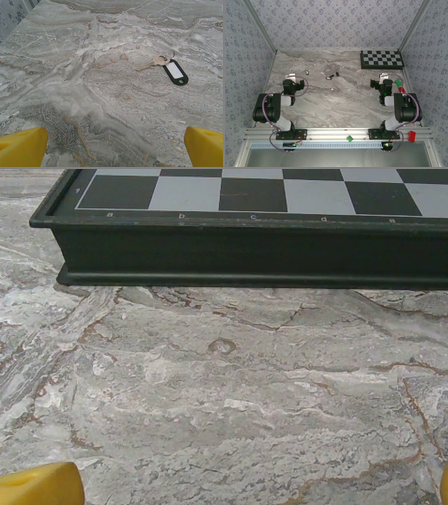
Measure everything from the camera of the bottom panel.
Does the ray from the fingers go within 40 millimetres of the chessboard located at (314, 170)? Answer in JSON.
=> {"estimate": false}
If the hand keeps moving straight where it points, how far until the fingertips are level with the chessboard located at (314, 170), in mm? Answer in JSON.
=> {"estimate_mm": 203}
